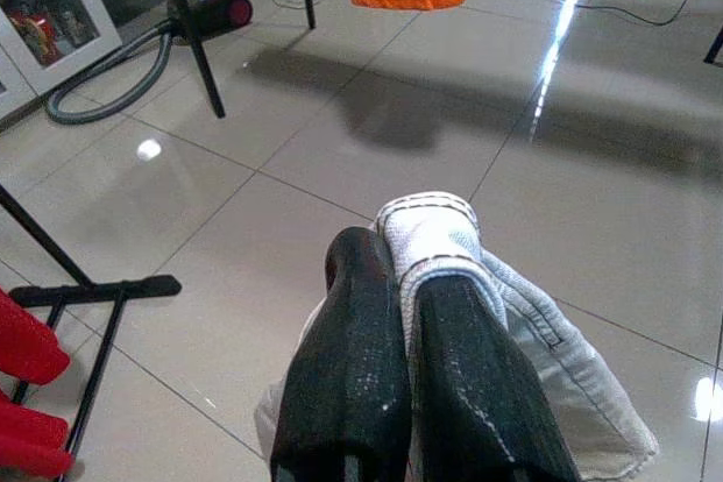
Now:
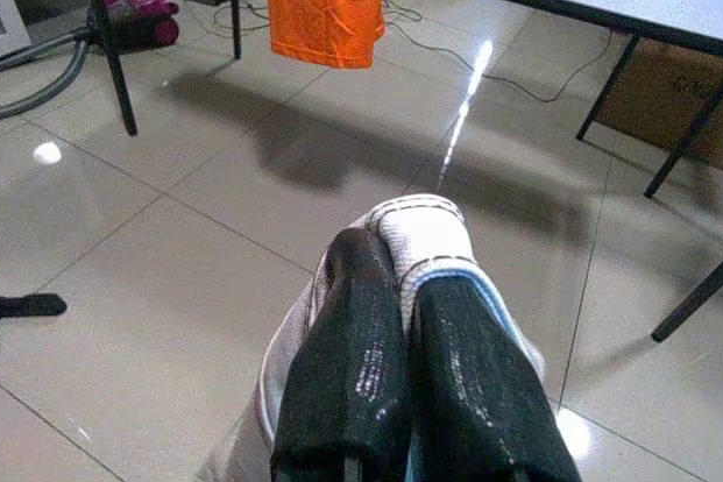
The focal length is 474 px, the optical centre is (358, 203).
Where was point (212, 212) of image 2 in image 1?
[305, 185]
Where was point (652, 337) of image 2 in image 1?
out of view
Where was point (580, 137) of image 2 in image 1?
[710, 60]
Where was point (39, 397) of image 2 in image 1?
[167, 372]
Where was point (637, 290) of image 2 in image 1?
out of view
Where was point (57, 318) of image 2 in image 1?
[175, 297]
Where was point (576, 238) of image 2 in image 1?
[717, 176]
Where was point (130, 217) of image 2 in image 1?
[229, 197]
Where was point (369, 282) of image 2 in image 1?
on the gripper
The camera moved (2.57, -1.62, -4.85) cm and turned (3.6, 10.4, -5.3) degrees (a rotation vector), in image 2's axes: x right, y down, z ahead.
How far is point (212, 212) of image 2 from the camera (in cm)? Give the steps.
Match in image 1: (305, 185)
Lens distortion: small
With the camera's turn undone = (305, 185) rotated by (-3.6, -10.4, 5.3) degrees = (216, 206)
Disparity in y = 206 - 212 = -6 px, too small to triangulate
Estimated depth ≈ 114.4 cm
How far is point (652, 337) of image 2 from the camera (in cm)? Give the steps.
Match in image 1: out of view, so can't triangulate
Estimated depth ≈ 102.7 cm
